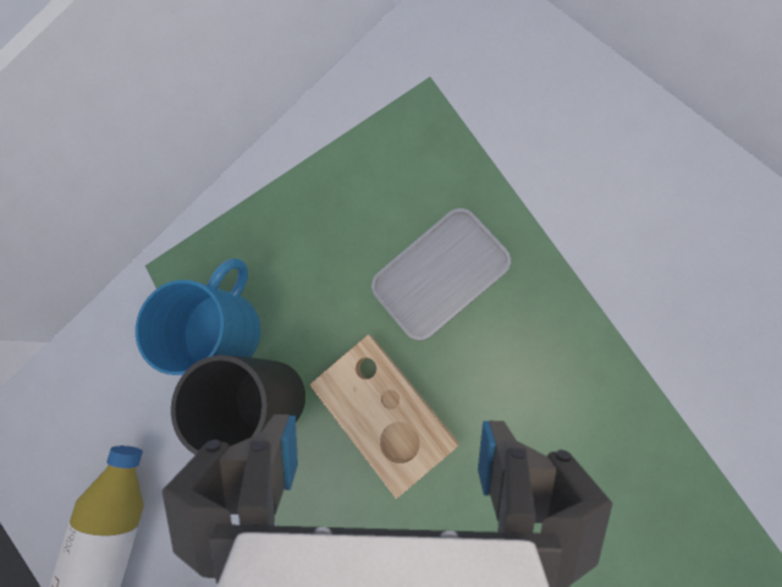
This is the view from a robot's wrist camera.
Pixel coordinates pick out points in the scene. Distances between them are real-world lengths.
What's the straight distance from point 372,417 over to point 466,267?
0.179 m.
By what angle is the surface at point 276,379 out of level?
88°.
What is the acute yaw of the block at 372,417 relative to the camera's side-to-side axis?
50°.
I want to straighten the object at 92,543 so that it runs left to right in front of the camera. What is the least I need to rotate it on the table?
76°.
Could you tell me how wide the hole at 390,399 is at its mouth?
0.019 m.
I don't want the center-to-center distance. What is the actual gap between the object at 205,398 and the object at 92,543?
0.097 m.
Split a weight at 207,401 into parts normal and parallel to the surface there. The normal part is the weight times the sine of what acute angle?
2°.
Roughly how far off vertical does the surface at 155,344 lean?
0°.
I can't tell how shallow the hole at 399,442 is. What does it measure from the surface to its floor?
0.020 m.
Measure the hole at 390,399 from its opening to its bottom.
0.007 m.
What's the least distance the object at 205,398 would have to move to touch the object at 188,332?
0.004 m.
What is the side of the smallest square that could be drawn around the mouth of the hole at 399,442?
0.039 m.
